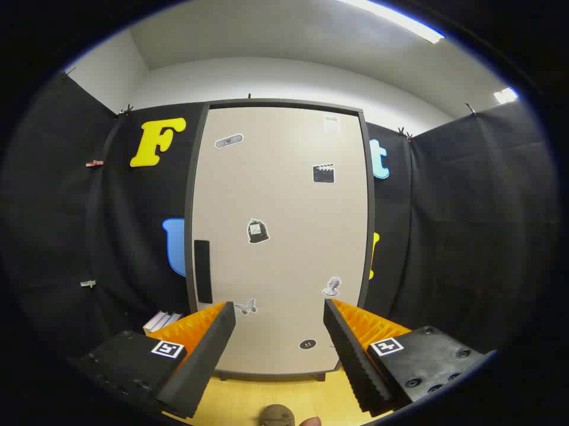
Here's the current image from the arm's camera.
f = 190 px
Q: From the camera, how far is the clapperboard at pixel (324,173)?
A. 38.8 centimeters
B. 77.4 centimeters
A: A. 38.8 centimeters
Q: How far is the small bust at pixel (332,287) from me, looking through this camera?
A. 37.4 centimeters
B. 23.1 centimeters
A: A. 37.4 centimeters
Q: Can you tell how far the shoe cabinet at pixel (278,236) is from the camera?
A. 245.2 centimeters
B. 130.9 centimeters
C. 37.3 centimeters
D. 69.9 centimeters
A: C. 37.3 centimeters
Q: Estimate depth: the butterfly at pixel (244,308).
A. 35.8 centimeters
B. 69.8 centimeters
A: A. 35.8 centimeters
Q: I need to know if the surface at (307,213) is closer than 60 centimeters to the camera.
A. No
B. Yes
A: B. Yes
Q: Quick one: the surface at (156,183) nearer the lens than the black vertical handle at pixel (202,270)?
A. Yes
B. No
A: B. No
